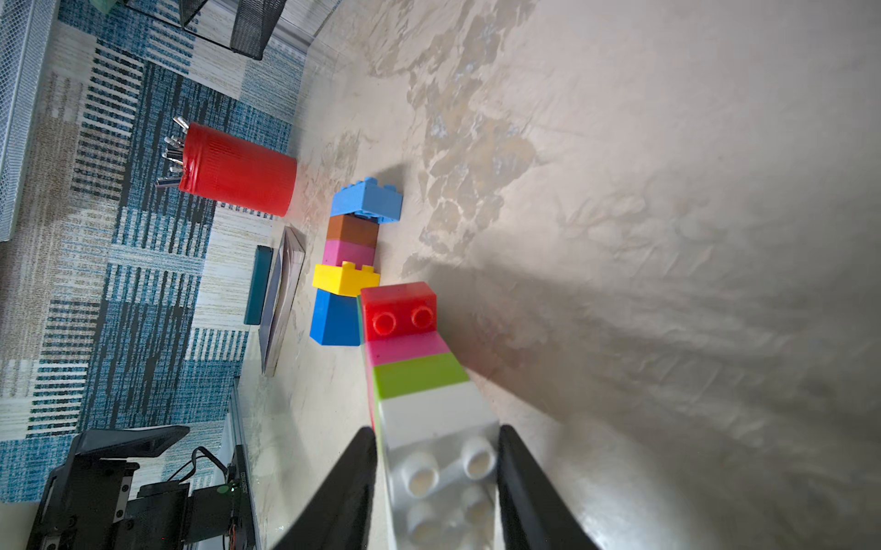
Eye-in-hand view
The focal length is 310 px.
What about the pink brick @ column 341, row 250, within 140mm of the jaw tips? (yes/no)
No.

